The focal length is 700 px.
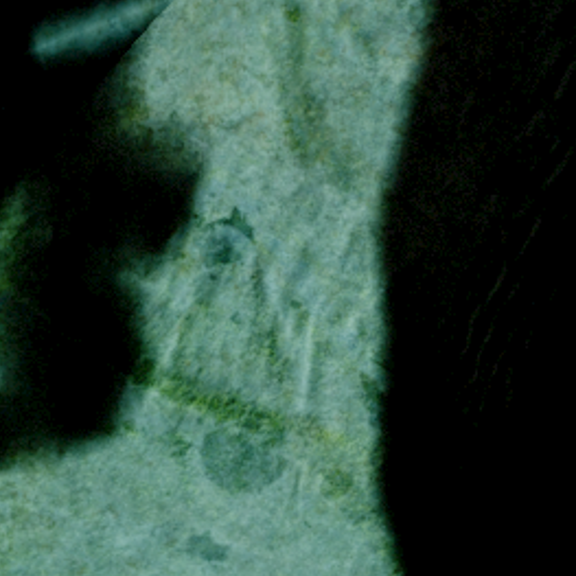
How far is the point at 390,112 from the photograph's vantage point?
4.43 ft

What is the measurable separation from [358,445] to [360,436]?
17 millimetres

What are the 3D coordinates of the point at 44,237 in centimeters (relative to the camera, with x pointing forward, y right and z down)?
(126, -46, -9)

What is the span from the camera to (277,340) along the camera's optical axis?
52.8 inches

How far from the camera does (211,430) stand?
1311mm

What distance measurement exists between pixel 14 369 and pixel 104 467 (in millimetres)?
255

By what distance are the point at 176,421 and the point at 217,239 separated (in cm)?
35

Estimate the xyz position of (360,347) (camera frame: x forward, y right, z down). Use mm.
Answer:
(1376, 127, 114)

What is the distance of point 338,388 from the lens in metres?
1.37

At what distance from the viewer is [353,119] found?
1337 millimetres

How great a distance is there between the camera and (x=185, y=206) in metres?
1.30

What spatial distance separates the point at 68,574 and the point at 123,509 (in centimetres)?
17

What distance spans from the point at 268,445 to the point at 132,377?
0.29m

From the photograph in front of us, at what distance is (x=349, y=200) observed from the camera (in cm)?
135

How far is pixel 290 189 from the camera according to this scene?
133cm

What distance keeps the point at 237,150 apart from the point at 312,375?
0.44 metres

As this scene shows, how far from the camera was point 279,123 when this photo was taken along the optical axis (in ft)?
4.29

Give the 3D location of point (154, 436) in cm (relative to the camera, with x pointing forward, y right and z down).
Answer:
(129, -26, 28)
